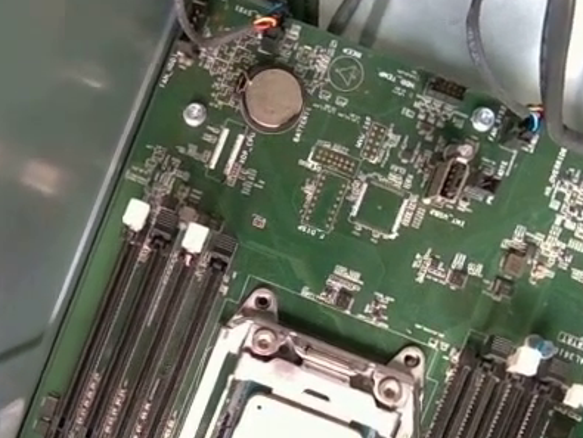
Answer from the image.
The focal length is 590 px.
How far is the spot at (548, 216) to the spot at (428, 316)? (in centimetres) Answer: I'd say 5.5 cm.
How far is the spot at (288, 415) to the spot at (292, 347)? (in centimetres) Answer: I'd say 2.3 cm.
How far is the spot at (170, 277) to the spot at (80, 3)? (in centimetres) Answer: I'd say 9.8 cm.
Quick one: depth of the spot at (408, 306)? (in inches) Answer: Looks like 8.2 in.
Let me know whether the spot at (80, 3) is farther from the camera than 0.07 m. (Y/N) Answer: Y
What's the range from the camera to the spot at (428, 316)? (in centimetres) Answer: 20.9 cm.
